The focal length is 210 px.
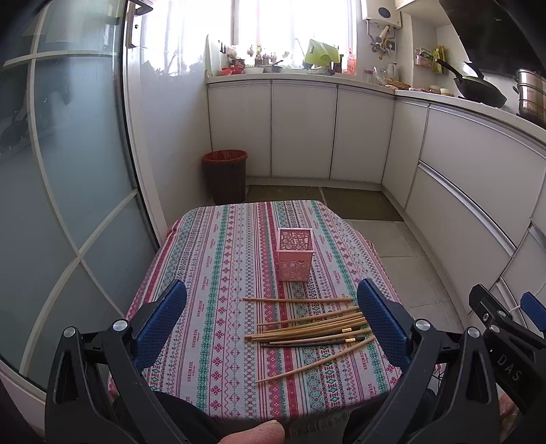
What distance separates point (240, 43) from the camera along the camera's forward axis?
52.04 inches

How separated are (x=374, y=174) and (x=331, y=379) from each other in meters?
1.40

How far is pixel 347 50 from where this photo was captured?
4.210 ft

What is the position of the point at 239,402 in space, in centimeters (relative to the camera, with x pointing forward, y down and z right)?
(24.5, 29.1, -5.4)

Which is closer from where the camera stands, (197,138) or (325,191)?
(197,138)

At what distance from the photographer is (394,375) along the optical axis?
0.856 feet

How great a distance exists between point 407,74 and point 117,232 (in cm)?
203.1

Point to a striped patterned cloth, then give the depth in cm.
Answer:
(218, 273), 49.1 cm

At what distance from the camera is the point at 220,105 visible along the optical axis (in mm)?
1153

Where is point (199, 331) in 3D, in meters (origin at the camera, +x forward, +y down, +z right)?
(0.357, 0.212, -0.144)

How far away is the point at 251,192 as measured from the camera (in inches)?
55.40

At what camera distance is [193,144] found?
1019mm

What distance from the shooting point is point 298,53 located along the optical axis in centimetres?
136.6

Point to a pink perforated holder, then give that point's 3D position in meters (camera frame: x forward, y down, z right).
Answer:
(295,254), at (0.417, 0.063, 0.045)

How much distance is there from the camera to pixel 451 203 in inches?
25.91

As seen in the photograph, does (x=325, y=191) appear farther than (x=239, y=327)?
Yes

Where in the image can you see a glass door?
(62, 191)

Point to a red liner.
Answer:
(230, 155)

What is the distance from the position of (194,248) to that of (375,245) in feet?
2.75

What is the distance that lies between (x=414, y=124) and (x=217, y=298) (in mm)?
1237

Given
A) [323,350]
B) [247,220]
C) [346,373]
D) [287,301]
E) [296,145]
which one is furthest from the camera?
[296,145]
